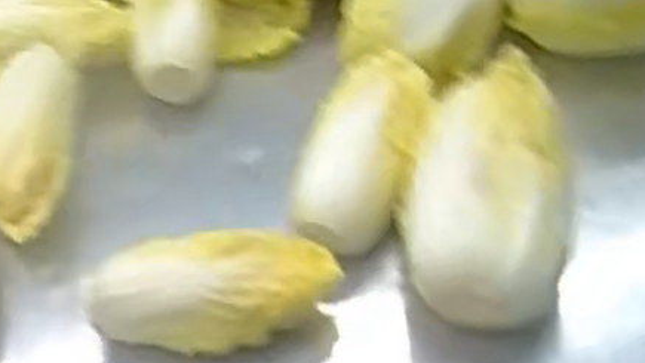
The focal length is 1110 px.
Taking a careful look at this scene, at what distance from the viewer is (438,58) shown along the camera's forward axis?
615mm

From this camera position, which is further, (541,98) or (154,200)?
(154,200)

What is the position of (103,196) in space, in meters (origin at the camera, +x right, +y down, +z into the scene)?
(-0.119, 0.008, 0.605)

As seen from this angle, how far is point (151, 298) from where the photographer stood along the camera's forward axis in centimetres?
51.1

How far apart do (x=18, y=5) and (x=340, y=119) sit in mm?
221

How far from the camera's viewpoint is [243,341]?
0.519 metres

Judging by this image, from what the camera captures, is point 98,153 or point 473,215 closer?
point 473,215

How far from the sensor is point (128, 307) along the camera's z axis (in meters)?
0.513

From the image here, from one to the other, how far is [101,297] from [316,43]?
0.232 metres

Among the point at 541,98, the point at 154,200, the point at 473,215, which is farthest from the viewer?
the point at 154,200

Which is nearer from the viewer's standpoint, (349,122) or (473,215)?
(473,215)

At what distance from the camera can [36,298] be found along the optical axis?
55.7 cm

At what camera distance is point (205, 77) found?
25.16 inches

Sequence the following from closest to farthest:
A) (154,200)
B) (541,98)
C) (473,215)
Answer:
(473,215) < (541,98) < (154,200)

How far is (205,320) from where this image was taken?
0.514 meters

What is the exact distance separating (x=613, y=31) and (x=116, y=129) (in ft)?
0.969

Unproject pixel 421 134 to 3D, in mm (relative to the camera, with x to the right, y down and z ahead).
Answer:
(51, -24, 573)

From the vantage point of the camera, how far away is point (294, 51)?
2.222 ft

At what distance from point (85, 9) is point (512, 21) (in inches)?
9.89

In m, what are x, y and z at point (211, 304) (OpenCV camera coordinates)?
(-0.051, 0.056, 0.512)

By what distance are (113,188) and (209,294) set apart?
0.126 meters

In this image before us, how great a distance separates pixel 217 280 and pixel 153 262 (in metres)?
0.032

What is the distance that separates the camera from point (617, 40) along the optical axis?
656 mm
